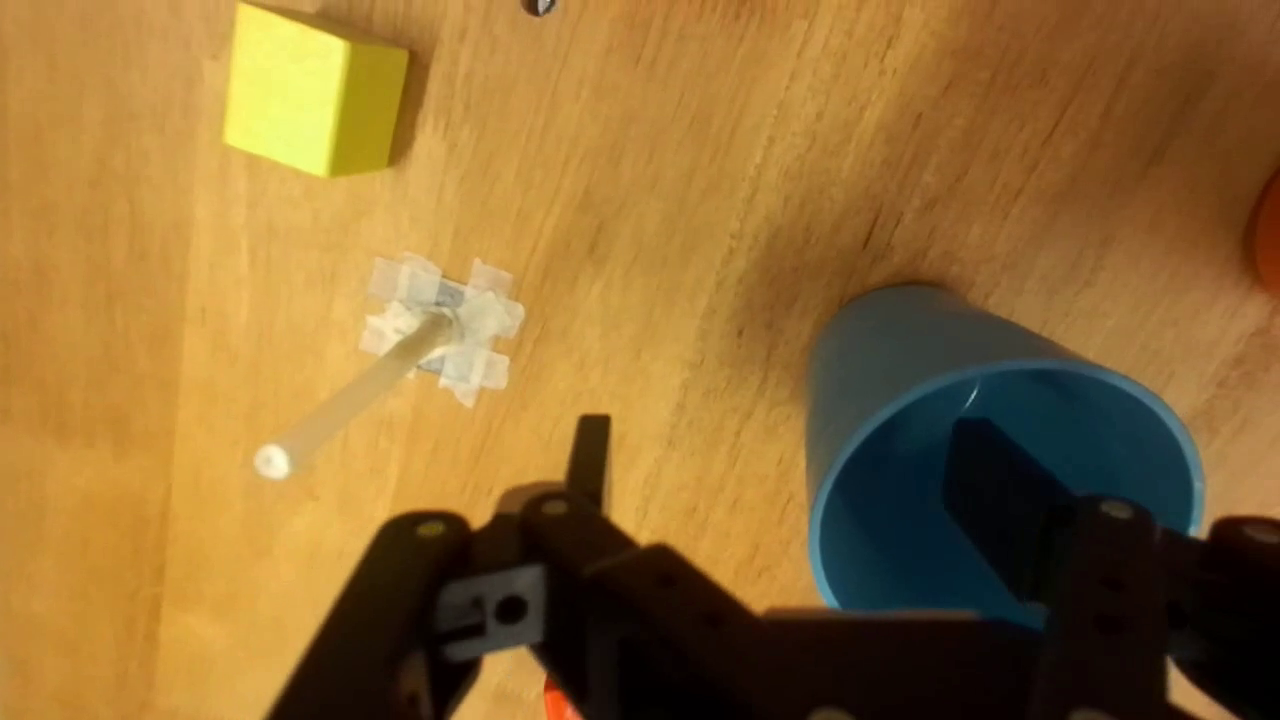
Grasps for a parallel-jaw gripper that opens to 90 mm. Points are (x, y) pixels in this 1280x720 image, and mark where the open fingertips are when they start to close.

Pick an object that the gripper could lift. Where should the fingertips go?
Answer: [[305, 410], [390, 398]]

